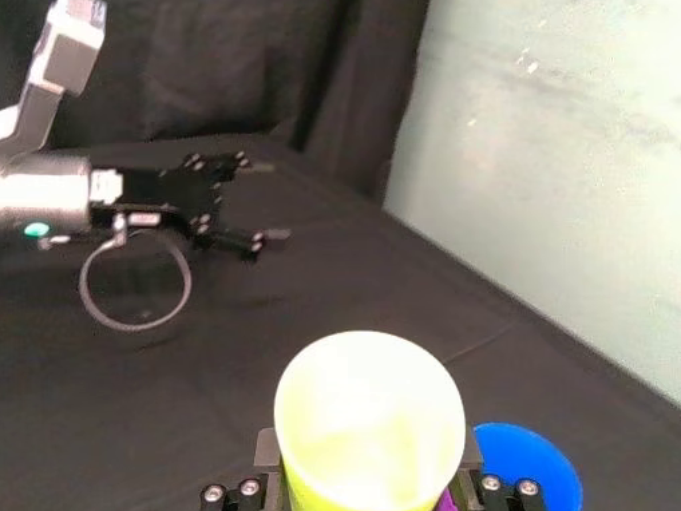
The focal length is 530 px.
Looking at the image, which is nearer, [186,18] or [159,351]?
[159,351]

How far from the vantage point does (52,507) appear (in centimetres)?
30.5

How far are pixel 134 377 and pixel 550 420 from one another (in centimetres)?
33.5

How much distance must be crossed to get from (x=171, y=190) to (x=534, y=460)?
1.034 feet

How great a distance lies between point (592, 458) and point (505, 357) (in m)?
0.115

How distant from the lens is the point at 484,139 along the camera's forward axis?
2.947ft

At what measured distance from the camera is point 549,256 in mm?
837

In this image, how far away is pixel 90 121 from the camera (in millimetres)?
783

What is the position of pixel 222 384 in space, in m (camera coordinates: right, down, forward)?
(-0.093, 0.102, 0.411)

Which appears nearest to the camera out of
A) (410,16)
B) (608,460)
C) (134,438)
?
(134,438)

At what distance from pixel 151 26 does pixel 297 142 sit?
0.980 ft

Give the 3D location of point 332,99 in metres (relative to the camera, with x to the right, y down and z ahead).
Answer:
(-0.014, -0.264, 0.908)

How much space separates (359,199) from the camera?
74.4 cm

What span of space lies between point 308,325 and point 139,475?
7.95 inches

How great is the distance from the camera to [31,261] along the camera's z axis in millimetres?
514

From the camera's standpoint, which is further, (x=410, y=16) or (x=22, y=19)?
(x=410, y=16)

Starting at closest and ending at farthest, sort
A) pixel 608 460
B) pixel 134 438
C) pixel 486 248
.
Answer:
pixel 134 438
pixel 608 460
pixel 486 248

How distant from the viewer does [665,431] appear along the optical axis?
0.430 meters

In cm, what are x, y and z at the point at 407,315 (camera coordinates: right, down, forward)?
(6.6, 6.0, 52.5)

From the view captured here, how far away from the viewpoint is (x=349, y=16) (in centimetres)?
84.3

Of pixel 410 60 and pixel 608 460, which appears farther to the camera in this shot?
pixel 410 60

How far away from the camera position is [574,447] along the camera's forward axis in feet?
1.321

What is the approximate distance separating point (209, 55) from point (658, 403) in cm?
72.9
